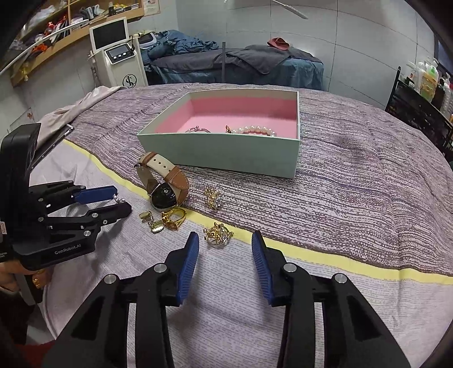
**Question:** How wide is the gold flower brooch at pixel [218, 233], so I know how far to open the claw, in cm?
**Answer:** About 2.0 cm.

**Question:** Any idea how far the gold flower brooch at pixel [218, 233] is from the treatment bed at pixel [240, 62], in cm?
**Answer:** About 87.1 cm.

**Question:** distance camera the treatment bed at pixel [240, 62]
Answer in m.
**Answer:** About 0.689 m.

